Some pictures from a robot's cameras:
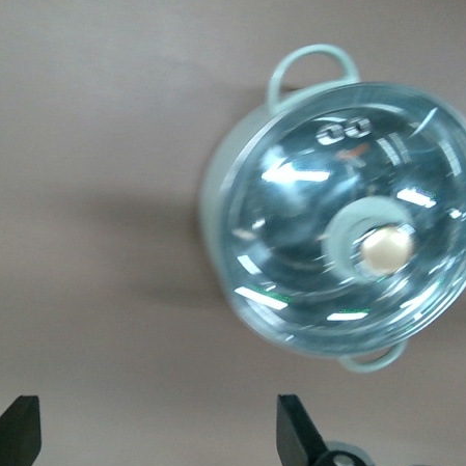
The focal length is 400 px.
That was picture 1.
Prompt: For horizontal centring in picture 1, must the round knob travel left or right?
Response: Left.

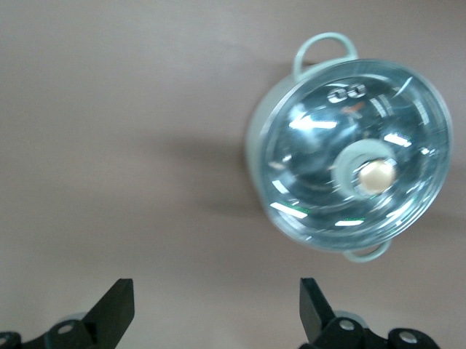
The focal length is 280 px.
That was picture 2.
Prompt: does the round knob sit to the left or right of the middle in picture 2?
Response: Right.

